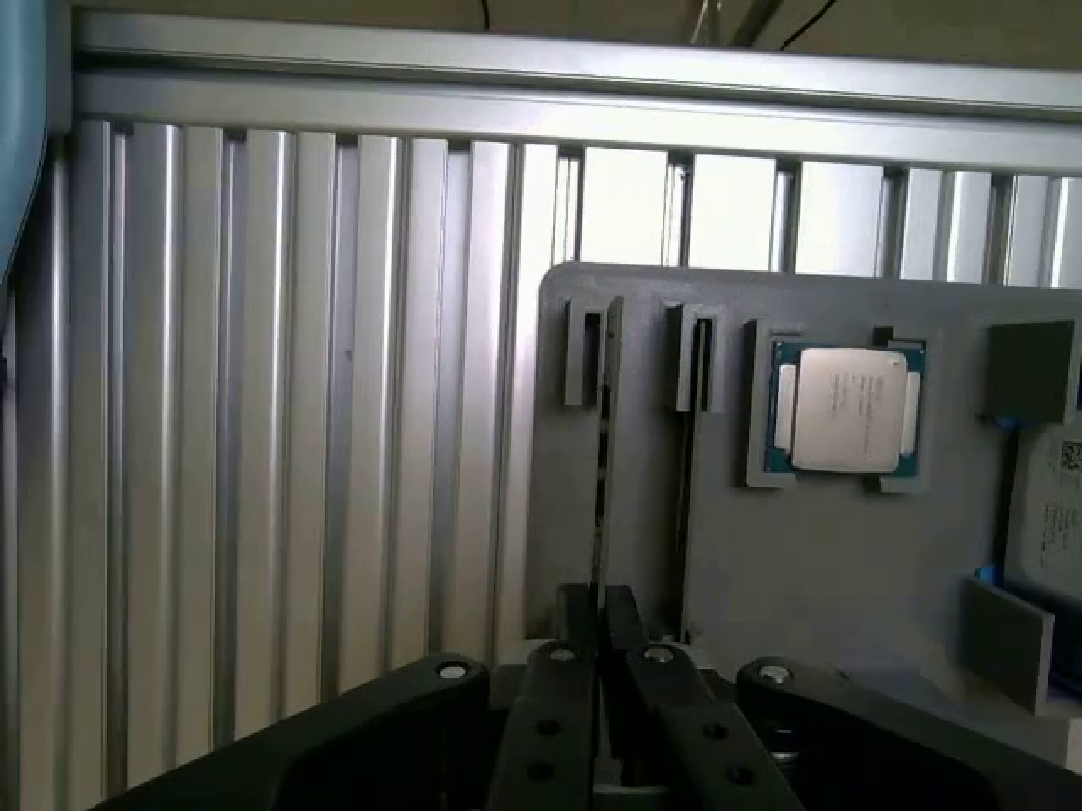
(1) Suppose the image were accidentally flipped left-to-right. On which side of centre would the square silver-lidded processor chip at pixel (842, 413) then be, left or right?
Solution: Left
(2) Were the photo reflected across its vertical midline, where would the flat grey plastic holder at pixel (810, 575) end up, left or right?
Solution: Left
